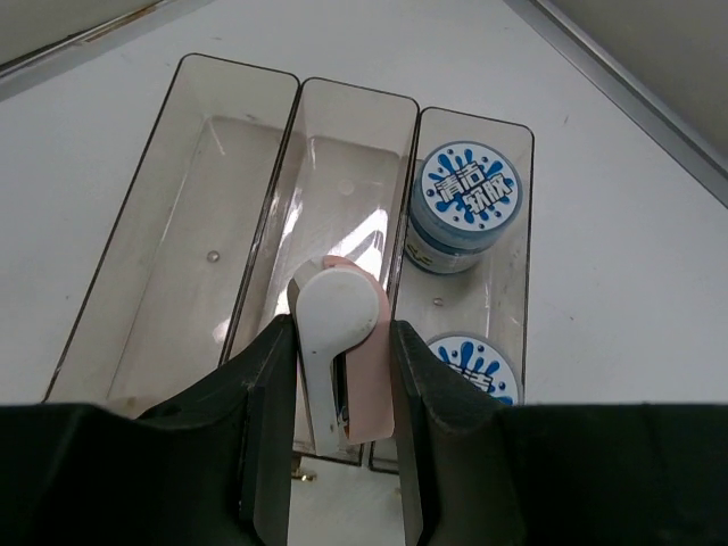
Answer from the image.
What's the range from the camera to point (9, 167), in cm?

31.9

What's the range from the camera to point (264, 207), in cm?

25.8

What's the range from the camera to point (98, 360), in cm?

25.7

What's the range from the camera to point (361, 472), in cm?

27.3

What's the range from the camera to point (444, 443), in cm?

6.0

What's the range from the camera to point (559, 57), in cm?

40.0

